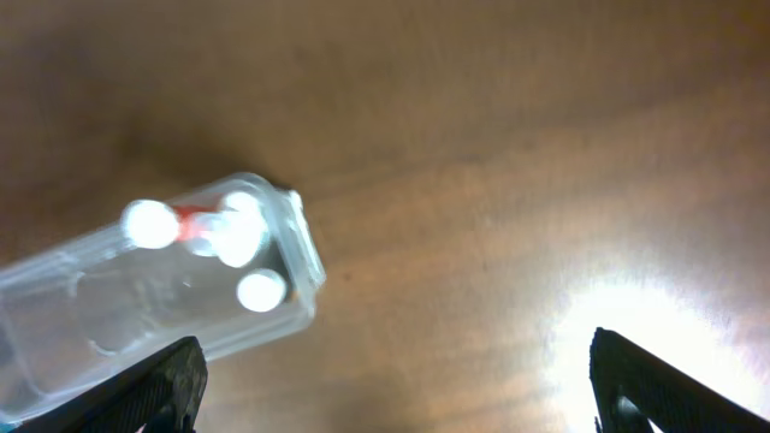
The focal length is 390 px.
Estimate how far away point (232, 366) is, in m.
0.43
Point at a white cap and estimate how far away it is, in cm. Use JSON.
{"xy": [262, 284], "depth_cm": 29.7}
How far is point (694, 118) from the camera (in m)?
0.37
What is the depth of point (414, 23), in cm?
38.7
